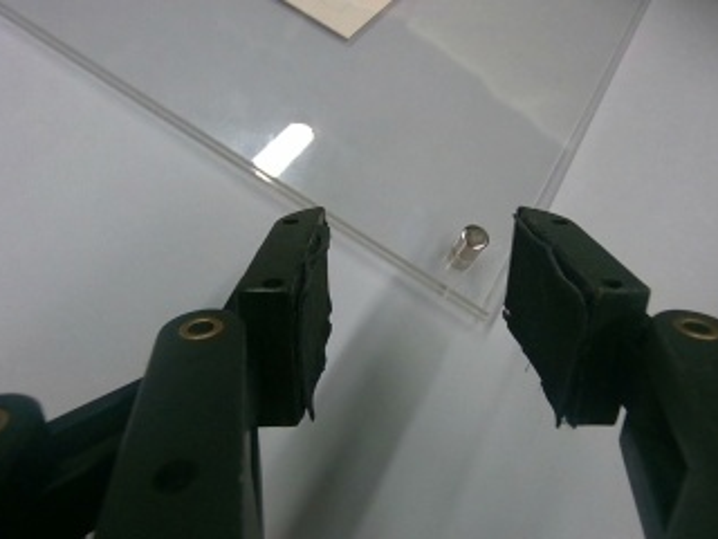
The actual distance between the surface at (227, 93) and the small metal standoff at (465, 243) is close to 89 mm.
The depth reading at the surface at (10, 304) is 115 mm.
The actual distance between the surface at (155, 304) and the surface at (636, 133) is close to 186 mm.
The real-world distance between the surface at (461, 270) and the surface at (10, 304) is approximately 114 mm.
